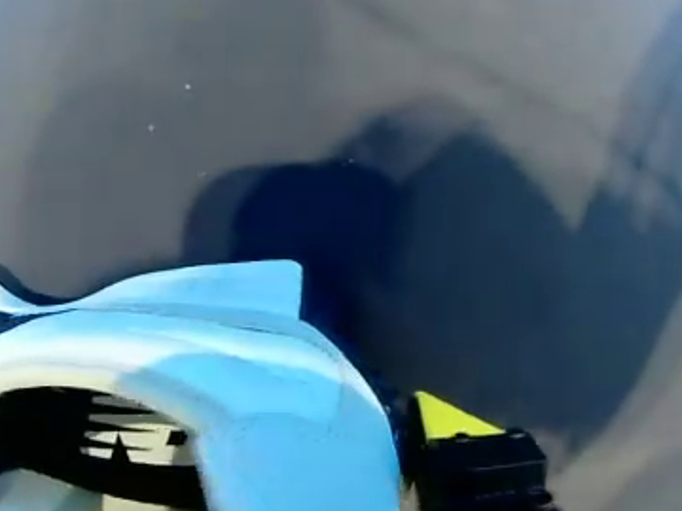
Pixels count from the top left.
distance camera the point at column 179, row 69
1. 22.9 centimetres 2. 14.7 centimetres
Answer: 2.
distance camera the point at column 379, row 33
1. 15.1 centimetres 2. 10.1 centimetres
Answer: 1.
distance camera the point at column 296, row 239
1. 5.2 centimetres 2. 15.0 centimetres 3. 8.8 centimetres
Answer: 2.
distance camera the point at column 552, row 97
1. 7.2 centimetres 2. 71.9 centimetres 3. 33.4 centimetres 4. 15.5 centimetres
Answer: 4.
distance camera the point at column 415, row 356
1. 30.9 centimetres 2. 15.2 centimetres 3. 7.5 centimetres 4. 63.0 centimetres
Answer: 2.
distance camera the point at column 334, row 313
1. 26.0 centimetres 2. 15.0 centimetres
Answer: 2.
